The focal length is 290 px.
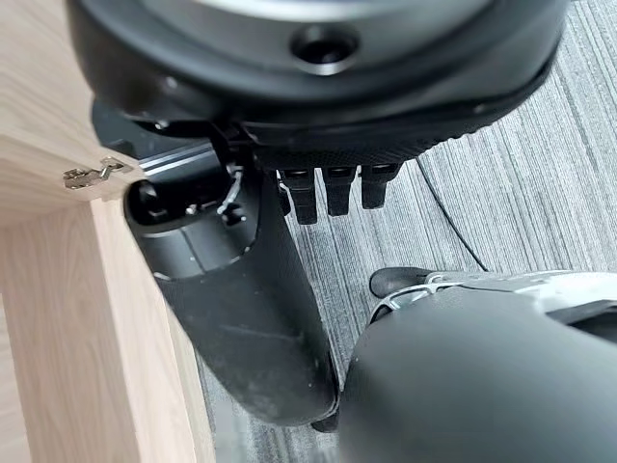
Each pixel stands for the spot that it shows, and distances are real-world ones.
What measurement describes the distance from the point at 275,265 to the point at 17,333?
1.616 feet

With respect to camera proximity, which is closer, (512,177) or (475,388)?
(475,388)

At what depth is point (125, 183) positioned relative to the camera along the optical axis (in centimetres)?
35.7

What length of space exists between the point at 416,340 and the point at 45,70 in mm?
270

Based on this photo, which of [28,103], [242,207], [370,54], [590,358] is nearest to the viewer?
[370,54]

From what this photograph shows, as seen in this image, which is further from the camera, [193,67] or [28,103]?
[28,103]

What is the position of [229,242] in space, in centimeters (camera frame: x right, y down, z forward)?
(-1.7, 0.0, 6.3)

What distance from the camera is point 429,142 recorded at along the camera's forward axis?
0.061m

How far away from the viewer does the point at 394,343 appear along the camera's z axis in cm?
10.4

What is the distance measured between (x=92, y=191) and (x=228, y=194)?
0.370m

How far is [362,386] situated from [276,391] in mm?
28

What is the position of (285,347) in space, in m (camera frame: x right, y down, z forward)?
(-0.007, 0.031, 0.085)

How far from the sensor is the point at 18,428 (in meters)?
0.360

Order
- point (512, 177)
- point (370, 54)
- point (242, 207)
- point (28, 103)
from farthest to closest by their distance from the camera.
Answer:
point (512, 177), point (28, 103), point (242, 207), point (370, 54)

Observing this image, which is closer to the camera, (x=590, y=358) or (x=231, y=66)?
(x=231, y=66)

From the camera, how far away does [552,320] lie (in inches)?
3.21

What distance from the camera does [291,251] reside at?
8.3 cm

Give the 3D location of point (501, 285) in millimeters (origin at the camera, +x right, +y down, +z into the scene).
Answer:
(76, 17, 113)

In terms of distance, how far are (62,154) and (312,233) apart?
342 mm

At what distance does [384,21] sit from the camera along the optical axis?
0.037 meters

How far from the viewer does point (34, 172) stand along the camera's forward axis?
0.268 meters

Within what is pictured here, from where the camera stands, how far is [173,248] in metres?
0.060
